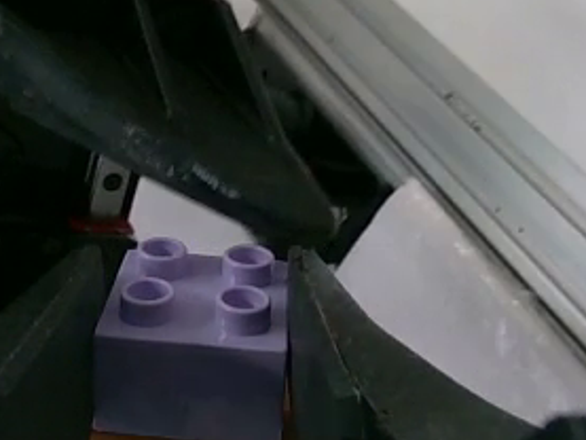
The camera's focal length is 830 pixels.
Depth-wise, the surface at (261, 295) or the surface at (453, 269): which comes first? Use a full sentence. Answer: In this photo, of the surface at (261, 295) and the surface at (453, 269), the one closer to the camera is the surface at (261, 295).
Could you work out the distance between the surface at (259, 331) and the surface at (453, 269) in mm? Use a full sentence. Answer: distance from the surface at (259, 331) to the surface at (453, 269) is roughly 348 mm
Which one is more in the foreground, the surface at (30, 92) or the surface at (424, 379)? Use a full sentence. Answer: When the surface at (30, 92) and the surface at (424, 379) are compared by distance to the camera, the closer is the surface at (424, 379).
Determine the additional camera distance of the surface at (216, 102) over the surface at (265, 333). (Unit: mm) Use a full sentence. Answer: The surface at (216, 102) is more remote from the camera than the surface at (265, 333) by 46 mm.
